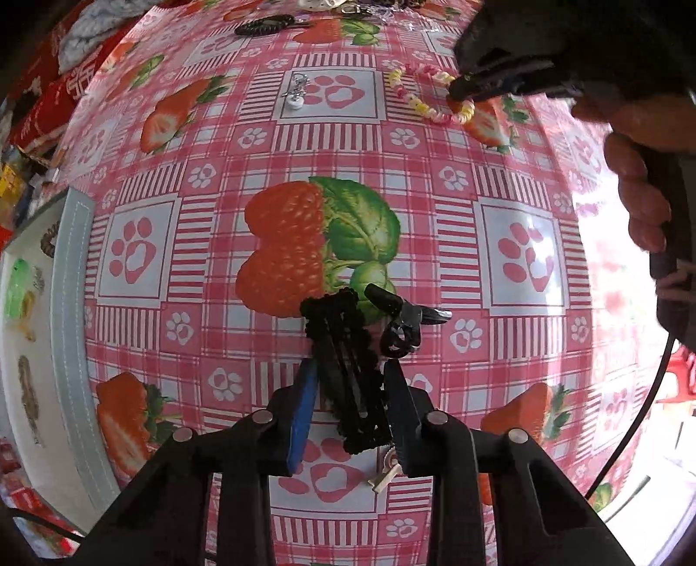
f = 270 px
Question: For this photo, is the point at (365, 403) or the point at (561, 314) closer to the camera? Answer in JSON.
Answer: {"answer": "point at (365, 403)"}

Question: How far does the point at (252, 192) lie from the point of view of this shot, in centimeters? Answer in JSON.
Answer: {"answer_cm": 13.9}

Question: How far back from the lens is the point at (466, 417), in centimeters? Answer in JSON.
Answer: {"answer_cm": 12.8}

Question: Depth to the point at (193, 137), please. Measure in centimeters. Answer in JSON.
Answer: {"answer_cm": 14.3}

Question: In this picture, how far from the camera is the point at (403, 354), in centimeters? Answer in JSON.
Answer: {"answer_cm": 11.7}

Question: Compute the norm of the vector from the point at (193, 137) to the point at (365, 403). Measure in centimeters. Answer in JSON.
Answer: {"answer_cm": 20.5}

